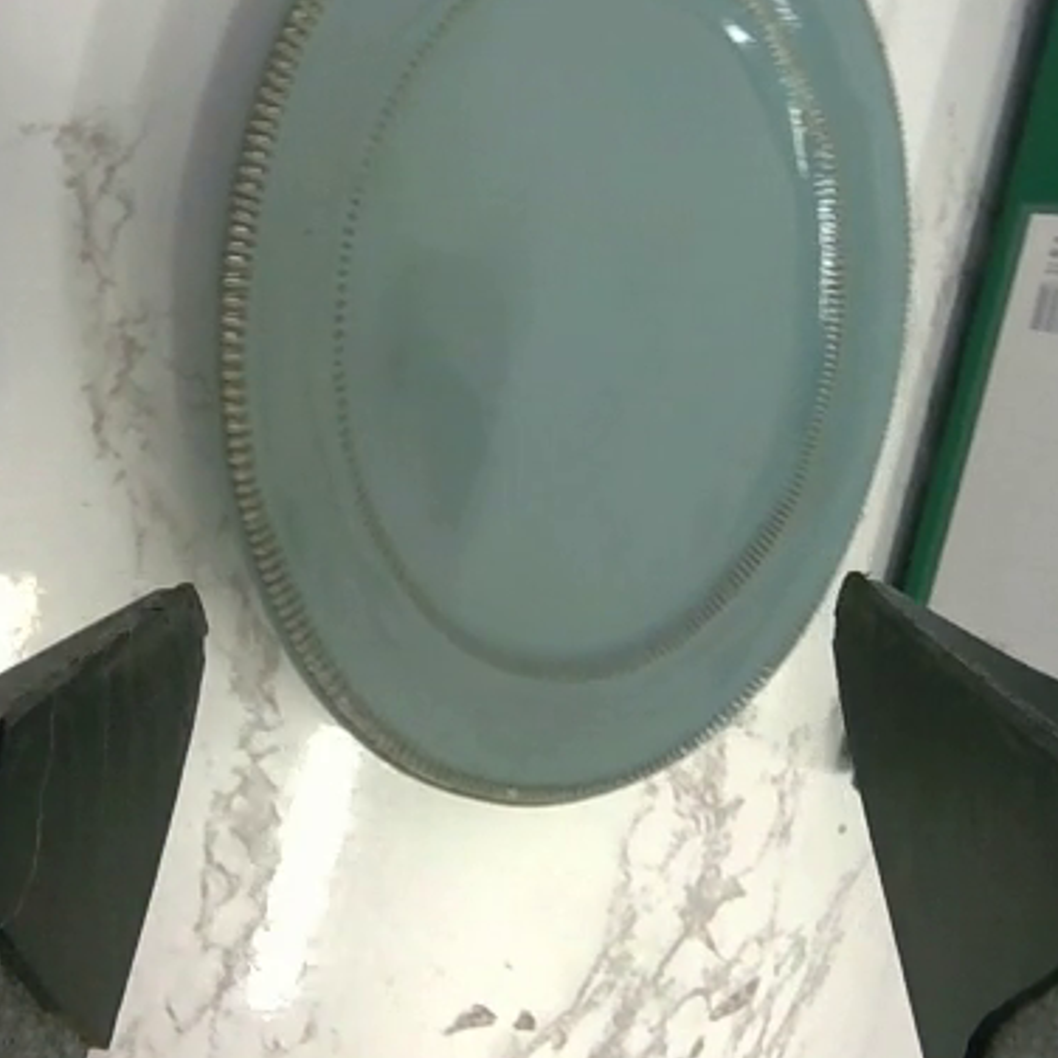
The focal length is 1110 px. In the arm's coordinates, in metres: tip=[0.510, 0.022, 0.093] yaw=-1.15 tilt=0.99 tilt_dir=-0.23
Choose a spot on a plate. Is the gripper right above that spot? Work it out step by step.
Plate: at (569, 257)
Spot straight below the gripper: (289, 544)
Offset right in the picture ≈ 0.086 m
Offset up in the picture ≈ 0.051 m
Picture right, in the arm's axes = (cos(yaw), sin(yaw)) = (cos(-1.15), sin(-1.15)) = (0.408, -0.913)
Picture up, in the arm's axes = (-sin(yaw), cos(yaw)) = (0.913, 0.408)
Move = offset right × picture right + offset up × picture up = 0.086 × (0.408, -0.913) + 0.051 × (0.913, 0.408) = (0.082, -0.058) m
Target = tip + move = (0.510, 0.022) + (0.082, -0.058) = (0.592, -0.036) m
Distance to move = √(0.082² + (-0.058)²) = 0.100 m
Lined up (within 0.02 m)? 0.100 ≥ 0.02, so no
